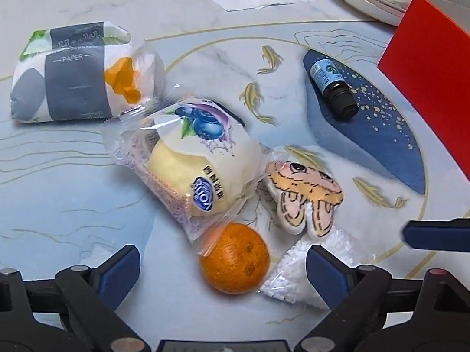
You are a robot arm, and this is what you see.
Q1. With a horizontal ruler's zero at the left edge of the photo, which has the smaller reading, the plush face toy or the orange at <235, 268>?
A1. The orange.

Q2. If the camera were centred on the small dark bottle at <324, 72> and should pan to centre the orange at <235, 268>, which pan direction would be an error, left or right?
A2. Right.

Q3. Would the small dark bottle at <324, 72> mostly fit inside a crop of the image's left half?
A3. No.

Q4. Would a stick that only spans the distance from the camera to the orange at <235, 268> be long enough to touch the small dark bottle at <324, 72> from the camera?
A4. No.

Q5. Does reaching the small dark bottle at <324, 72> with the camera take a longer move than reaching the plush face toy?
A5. Yes.

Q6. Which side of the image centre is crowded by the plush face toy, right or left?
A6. Right.

